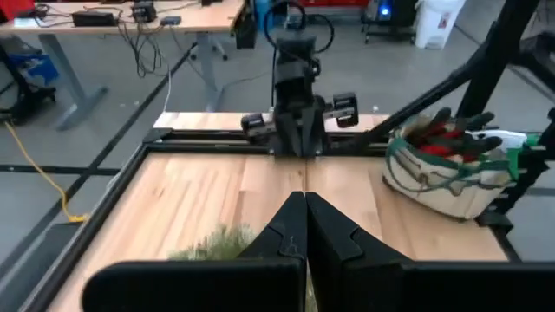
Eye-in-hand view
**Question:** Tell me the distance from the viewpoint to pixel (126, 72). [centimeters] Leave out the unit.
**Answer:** 316.7

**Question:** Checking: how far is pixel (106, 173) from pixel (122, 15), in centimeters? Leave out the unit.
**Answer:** 108.2

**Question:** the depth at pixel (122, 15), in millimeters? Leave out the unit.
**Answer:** 1881

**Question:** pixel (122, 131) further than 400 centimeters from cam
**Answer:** nope

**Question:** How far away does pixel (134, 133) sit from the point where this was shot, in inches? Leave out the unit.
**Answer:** 89.0

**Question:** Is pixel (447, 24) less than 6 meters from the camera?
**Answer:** yep

